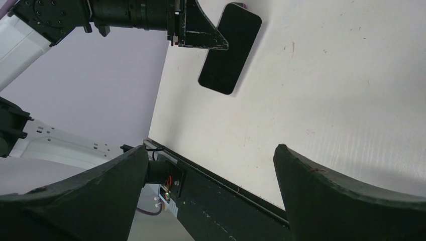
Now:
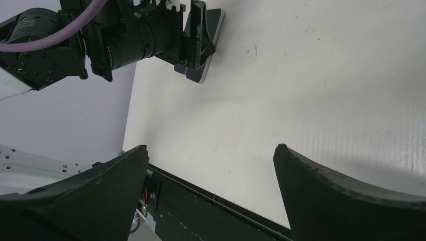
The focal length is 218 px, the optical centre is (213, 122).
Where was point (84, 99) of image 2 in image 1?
[116, 86]
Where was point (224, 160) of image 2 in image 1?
[252, 155]
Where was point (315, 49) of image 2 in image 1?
[360, 49]
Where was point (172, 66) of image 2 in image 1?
[203, 58]
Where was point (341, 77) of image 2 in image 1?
[387, 79]
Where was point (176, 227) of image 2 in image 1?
[198, 215]
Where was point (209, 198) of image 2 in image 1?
[233, 190]
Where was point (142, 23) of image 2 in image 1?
moved
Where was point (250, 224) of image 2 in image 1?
[275, 219]
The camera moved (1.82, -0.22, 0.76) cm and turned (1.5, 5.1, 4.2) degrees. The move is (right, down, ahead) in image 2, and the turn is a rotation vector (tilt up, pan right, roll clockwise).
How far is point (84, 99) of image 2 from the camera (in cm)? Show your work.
Match in image 1: (116, 86)
Lens distortion: small
With the camera's turn undone = (116, 86) rotated by (-1.5, -5.1, -4.2) degrees = (90, 99)
Disparity in x = 90 - 84 = 6 px, too small to triangulate
Estimated depth ≈ 76.2 cm
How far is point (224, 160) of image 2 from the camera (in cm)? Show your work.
Match in image 1: (252, 155)
Lens distortion: small
With the camera's turn undone = (252, 155) rotated by (-1.5, -5.1, -4.2) degrees = (235, 158)
Disparity in x = 235 - 224 = 11 px
Pixels from centre = 235 - 213 = 22 px
Depth = (focal length · move right - pixels from centre · move ahead) / disparity = (218 · 1.82 - 22 · 0.76) / 11 = (396.76 - 16.72) / 11 = 380.04 / 11 = 34.5 cm
